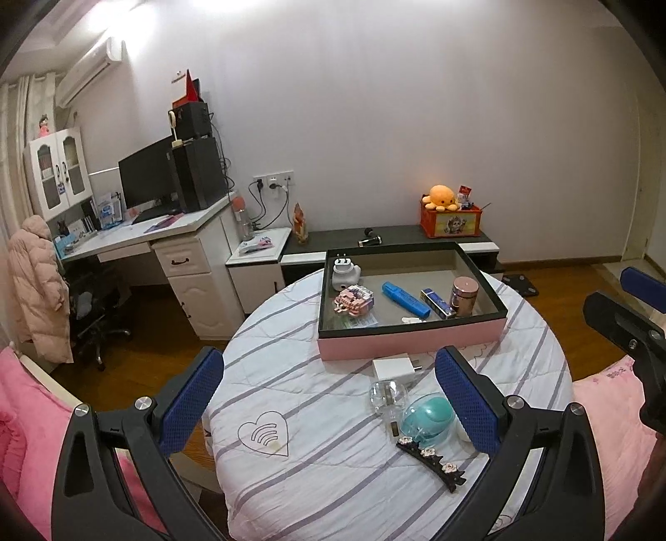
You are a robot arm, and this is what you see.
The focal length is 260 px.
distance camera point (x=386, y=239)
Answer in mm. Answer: 1354 mm
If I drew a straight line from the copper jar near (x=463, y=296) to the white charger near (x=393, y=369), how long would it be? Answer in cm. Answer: 16.4 cm
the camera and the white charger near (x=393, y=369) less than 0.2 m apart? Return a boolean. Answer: false
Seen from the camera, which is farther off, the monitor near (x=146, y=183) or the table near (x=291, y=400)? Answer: the monitor
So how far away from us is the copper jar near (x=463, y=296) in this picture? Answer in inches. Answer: 14.2 in
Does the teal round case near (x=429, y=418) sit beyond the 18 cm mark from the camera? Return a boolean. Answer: true
